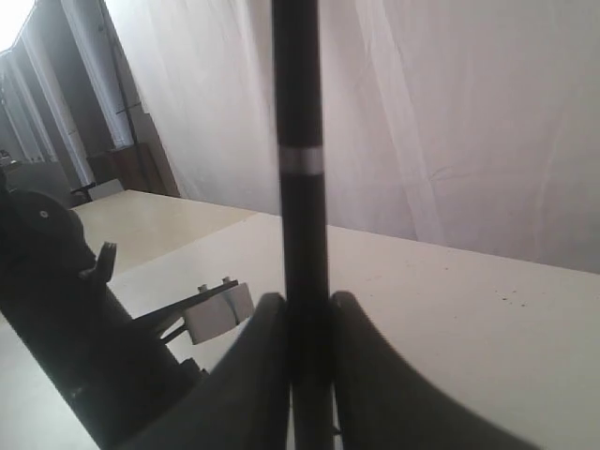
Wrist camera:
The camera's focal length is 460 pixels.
> Tell me the distance from the camera to the black shaft located at <301, 93>. Use mm.
About 89 millimetres.
> Tell me the distance from the camera to the surface at <43, 112>. Use mm.
About 4265 millimetres.
> Tell me the distance from the camera to the surface at <345, 329>. Use mm.
About 95 millimetres.
